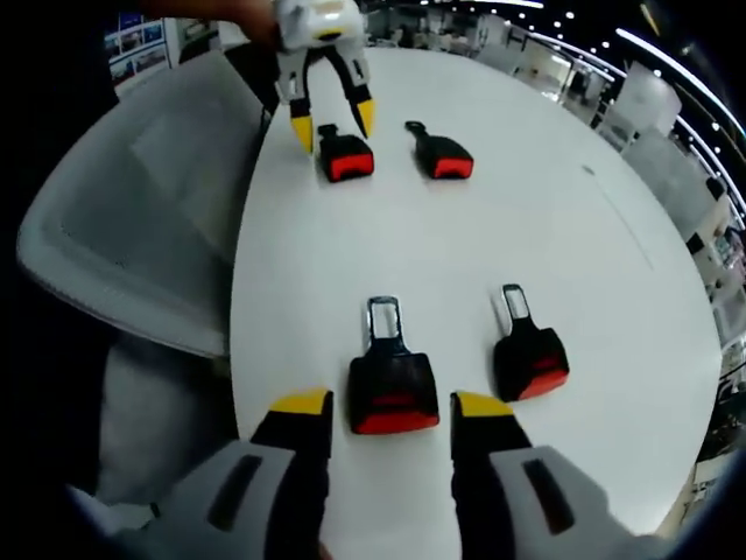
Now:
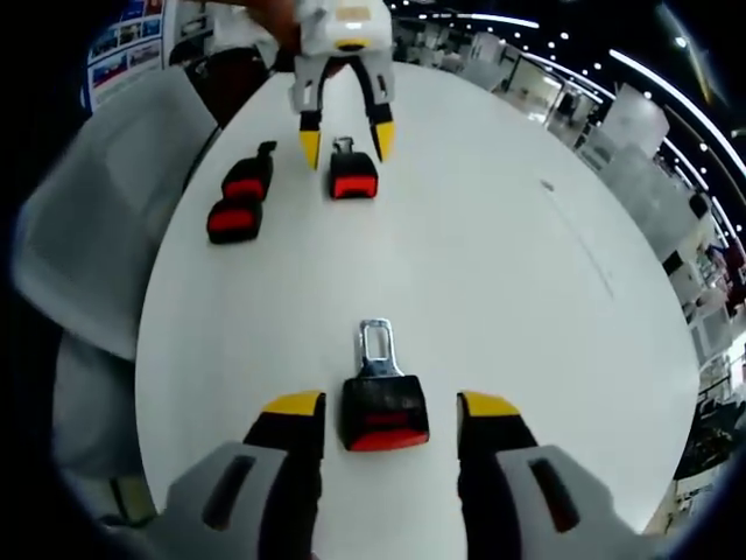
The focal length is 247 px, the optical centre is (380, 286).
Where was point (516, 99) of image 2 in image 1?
[528, 79]
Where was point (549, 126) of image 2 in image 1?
[563, 105]
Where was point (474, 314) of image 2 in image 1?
[569, 283]
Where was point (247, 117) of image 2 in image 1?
hidden
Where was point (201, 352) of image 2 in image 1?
[333, 338]
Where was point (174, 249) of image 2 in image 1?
[262, 228]
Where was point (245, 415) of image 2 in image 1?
hidden
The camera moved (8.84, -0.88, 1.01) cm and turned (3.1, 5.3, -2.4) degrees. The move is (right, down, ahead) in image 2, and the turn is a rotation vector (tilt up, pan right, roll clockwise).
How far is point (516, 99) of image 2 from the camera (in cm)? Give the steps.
Match in image 1: (528, 79)
Lens distortion: too large to triangulate
Depth ≈ 319.1 cm
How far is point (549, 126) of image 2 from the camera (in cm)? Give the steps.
Match in image 1: (563, 105)
Lens distortion: too large to triangulate
Depth ≈ 308.5 cm
